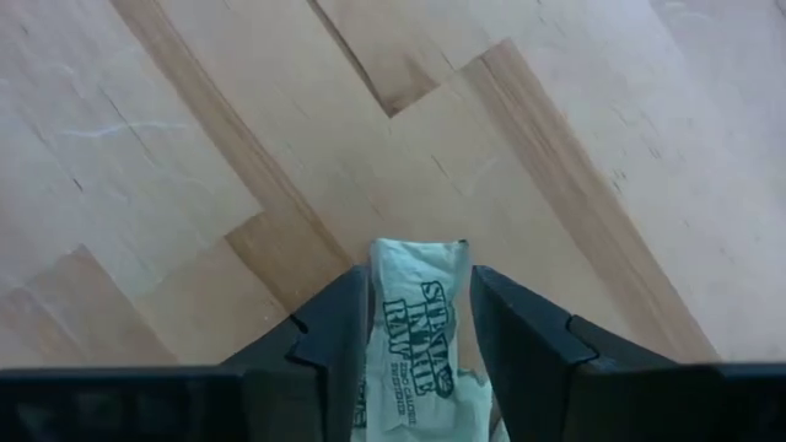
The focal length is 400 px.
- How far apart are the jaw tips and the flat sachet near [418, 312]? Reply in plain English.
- The flat sachet near [418, 312] is located 0.8 centimetres from the end effector's fingertips.
